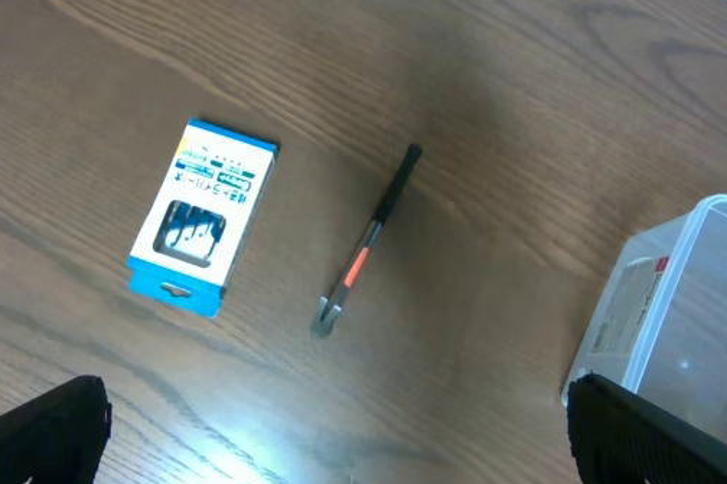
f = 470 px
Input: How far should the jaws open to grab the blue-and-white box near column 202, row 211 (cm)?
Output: approximately 8.0 centimetres
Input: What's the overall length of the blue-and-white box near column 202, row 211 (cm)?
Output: approximately 14.9 centimetres
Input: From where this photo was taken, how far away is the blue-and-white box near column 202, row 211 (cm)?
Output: approximately 37.7 centimetres
